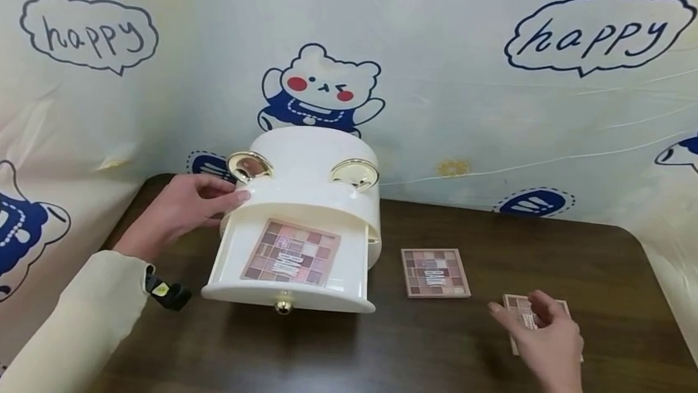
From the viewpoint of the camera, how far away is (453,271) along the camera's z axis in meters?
0.714

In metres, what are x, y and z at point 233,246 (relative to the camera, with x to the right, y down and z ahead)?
(-0.154, 0.074, 0.518)

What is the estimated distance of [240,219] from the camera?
541 millimetres

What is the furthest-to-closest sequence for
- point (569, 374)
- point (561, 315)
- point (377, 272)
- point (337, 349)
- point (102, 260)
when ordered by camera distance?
point (377, 272), point (337, 349), point (561, 315), point (569, 374), point (102, 260)

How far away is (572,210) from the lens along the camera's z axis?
78.0 centimetres

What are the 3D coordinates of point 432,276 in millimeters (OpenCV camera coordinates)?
(147, 157, 702)

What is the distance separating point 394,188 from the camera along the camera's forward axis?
0.789 m

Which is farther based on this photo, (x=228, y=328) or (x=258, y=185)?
(x=228, y=328)

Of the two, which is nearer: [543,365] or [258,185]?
[543,365]

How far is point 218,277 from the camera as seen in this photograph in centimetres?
48.5

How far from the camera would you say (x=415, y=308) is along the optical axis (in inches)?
26.37

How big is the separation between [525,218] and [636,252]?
0.207 meters

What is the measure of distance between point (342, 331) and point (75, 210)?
1.546 ft

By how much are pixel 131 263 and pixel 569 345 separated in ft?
1.649

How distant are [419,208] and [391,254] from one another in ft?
0.513

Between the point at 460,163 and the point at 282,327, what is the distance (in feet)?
1.397

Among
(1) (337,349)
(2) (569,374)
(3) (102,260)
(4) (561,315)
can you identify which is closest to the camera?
(3) (102,260)

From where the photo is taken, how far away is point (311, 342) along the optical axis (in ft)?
2.016

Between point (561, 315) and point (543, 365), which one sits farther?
point (561, 315)

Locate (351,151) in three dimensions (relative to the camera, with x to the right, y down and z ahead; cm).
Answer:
(0.4, -7.7, 59.7)

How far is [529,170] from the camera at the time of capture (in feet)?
2.301

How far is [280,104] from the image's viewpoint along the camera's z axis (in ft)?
2.009

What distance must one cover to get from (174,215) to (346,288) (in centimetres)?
22.6
